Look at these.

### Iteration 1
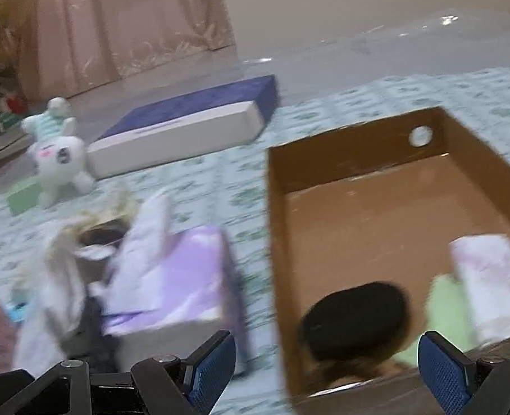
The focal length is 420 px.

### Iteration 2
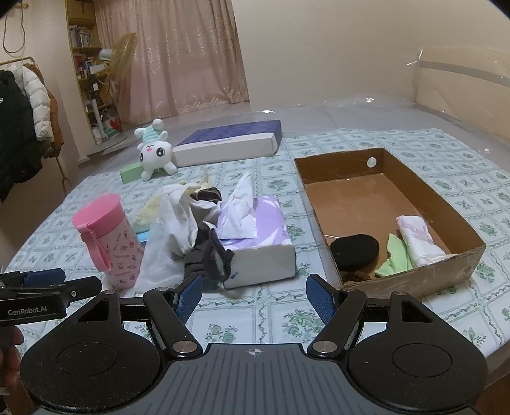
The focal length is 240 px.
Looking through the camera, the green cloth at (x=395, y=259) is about 286 mm away.

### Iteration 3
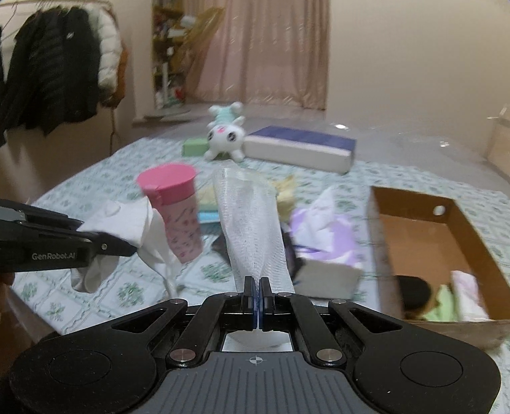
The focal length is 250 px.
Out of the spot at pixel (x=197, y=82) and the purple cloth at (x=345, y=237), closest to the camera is the purple cloth at (x=345, y=237).
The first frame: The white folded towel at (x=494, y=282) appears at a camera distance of 248 mm.

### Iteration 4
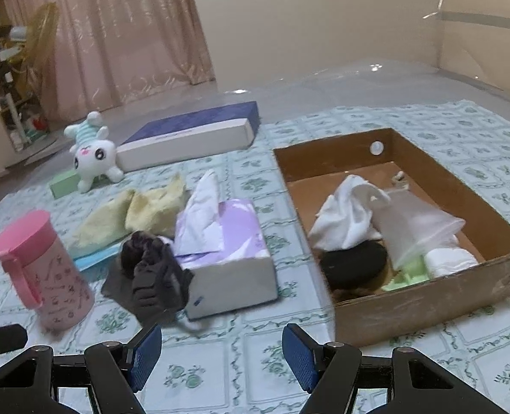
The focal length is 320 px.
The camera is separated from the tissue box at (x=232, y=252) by 295 mm.

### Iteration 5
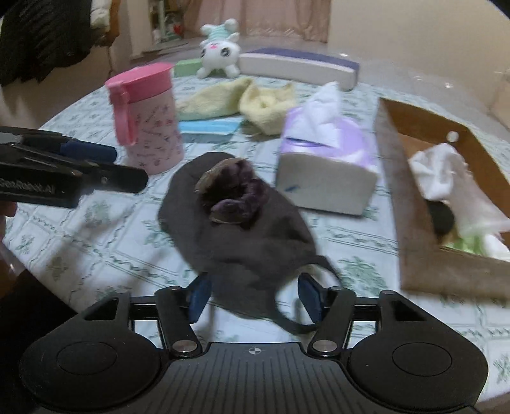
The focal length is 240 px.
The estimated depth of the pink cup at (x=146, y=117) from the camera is 239 mm.

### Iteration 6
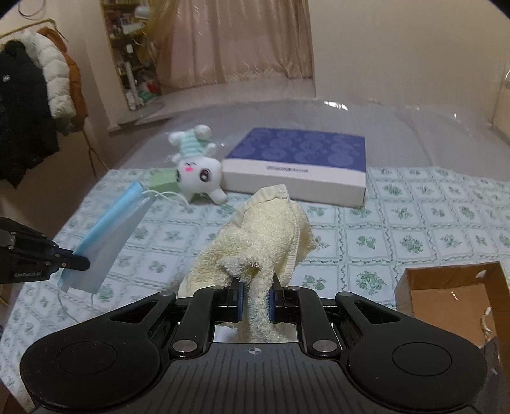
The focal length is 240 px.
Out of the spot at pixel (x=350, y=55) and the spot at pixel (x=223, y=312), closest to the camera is the spot at pixel (x=223, y=312).
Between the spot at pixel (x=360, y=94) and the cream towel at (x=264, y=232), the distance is 1238 mm.
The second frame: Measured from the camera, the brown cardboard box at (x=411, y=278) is 211 mm away.
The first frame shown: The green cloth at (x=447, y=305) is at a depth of 272 mm.
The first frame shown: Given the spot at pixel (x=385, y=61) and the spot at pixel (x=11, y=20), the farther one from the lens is the spot at pixel (x=11, y=20).
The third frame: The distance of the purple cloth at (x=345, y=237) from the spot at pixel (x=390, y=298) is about 101 mm.
